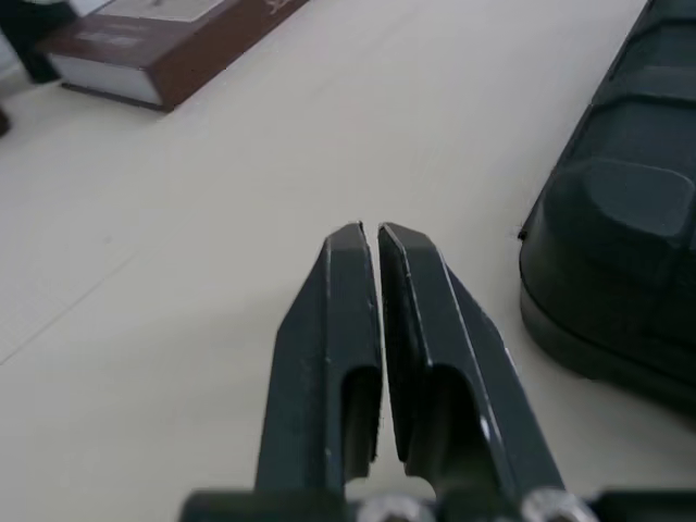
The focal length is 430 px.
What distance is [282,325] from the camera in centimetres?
6.5

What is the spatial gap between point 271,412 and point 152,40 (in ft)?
1.30

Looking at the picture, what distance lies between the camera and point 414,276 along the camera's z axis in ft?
0.23

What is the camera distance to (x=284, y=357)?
0.06 metres

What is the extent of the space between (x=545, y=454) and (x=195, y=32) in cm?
40.3

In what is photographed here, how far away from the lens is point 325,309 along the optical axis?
6.5 centimetres

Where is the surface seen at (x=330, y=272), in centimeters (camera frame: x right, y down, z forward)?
(-0.3, 0.2, 7.1)

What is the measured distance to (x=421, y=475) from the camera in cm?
6.8

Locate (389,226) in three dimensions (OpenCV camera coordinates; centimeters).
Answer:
(0.8, -0.7, 8.6)

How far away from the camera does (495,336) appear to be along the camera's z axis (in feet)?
0.21

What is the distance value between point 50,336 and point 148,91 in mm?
224

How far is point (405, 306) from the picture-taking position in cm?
6.7

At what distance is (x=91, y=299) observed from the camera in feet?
0.79

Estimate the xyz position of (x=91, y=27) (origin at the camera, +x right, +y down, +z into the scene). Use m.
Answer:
(-0.247, -0.225, 0.409)

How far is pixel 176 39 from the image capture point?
13.90 inches

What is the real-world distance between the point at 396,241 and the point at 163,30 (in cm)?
38.7
